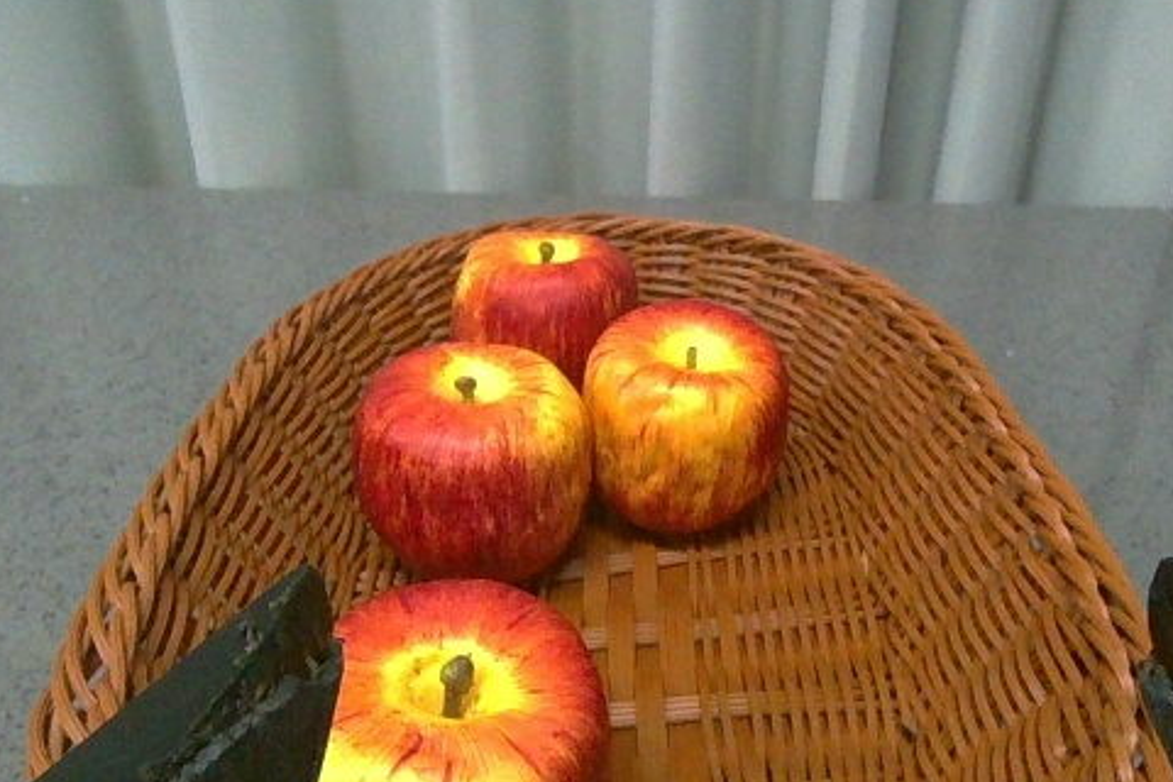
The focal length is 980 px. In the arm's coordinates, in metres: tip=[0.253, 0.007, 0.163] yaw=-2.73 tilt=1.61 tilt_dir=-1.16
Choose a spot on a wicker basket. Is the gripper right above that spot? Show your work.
Wicker basket: at (1000, 428)
Going straight down, the gripper lands: below the image
Gap right in the image ≈ 0.099 m
Gap up in the image ≈ 0.159 m
Image right, in the arm's axes = (cos(yaw), sin(yaw)) = (cos(-2.73), sin(-2.73)) = (-0.916, -0.400)
Image up, in the arm's axes = (-sin(yaw), cos(yaw)) = (0.400, -0.916)
Move = gap right * image right + gap up * image up = 0.099 * (-0.916, -0.400) + 0.159 * (0.400, -0.916) = (-0.027, -0.185) m
Target = tip + move = (0.253, 0.007) + (-0.027, -0.185) = (0.226, -0.178) m
Distance to move = sqrt((-0.027)^2 + (-0.185)^2) = 0.187 m
Lined up (within 0.02 m)? 0.187 >= 0.02, so no
